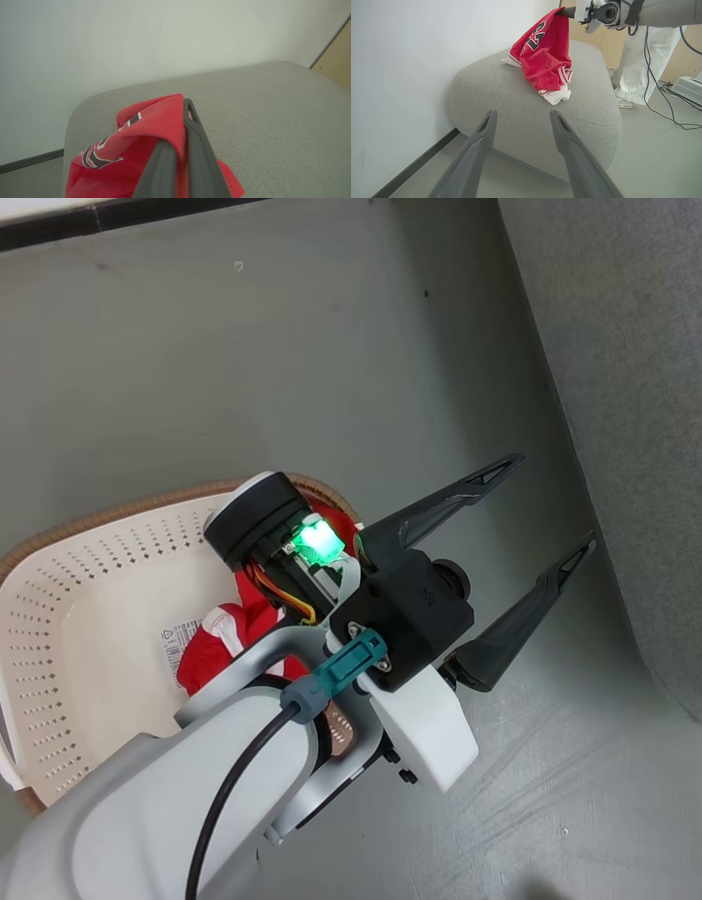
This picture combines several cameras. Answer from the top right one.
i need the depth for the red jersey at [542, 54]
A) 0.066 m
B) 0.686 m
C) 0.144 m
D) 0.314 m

D

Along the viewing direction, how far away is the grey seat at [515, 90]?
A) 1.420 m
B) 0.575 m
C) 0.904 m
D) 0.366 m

D

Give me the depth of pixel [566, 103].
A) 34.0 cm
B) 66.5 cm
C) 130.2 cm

A

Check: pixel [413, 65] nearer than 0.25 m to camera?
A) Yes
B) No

B

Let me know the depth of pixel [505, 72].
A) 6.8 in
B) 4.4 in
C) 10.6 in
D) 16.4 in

D

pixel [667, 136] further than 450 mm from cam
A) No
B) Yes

B

